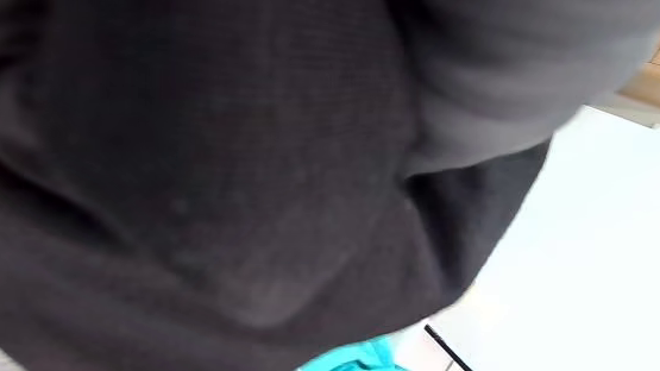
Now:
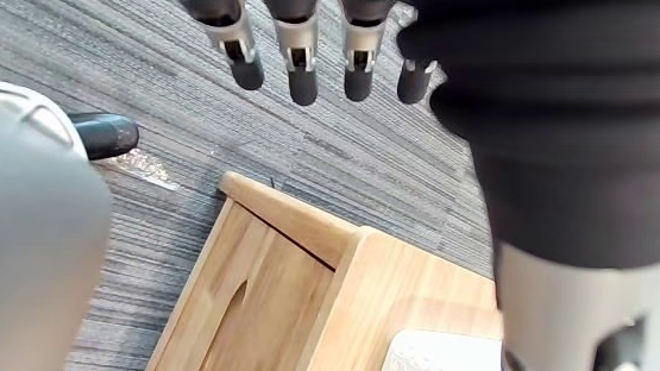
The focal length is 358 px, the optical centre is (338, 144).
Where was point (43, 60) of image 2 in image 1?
out of view
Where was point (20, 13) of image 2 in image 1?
out of view
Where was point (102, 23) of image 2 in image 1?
out of view
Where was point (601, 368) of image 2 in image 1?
moved
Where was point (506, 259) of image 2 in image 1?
moved
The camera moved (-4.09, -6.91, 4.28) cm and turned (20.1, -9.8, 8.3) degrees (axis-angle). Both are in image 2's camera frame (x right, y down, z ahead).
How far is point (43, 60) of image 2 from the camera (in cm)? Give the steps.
In image 1: out of view, so can't triangulate
Depth ~ 47.4 cm
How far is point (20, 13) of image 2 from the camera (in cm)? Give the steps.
In image 1: out of view, so can't triangulate
Depth ~ 45.8 cm
